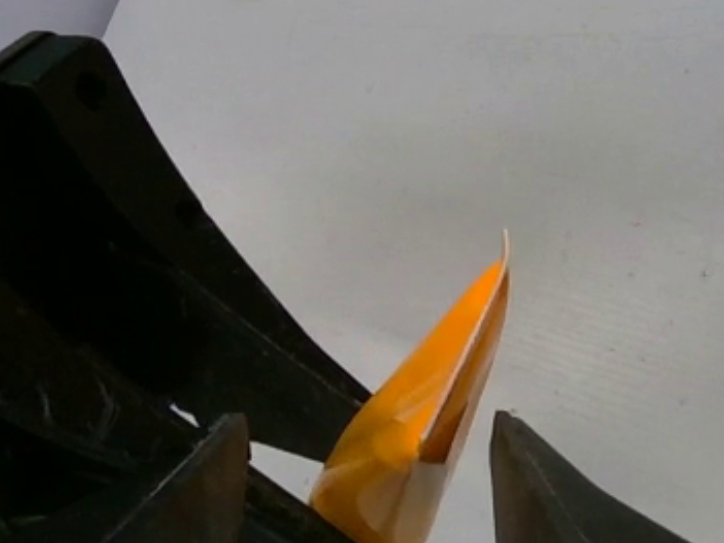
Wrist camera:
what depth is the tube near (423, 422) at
about 151 millimetres
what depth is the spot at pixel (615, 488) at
about 285 millimetres
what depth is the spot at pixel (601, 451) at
about 294 millimetres
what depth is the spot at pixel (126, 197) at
about 171 millimetres
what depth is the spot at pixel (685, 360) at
about 285 millimetres
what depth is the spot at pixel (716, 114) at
about 314 millimetres
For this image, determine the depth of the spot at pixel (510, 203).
about 376 millimetres
